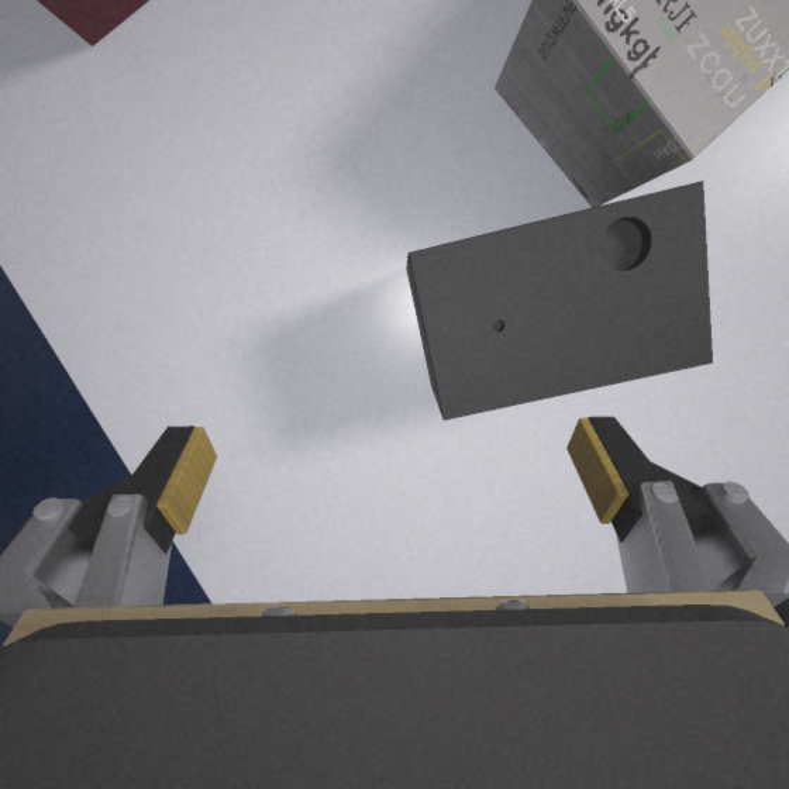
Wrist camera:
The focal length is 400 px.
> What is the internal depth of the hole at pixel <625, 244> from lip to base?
7 mm.
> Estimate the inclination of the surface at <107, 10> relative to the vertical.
0°.
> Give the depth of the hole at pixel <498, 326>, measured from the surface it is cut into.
6 mm.
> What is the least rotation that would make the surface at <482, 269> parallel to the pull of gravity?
90°.
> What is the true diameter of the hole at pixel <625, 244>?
20 mm.
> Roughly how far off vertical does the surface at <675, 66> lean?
90°.
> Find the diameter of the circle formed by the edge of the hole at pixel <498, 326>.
5 mm.
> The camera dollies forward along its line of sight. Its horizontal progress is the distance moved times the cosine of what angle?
77°.
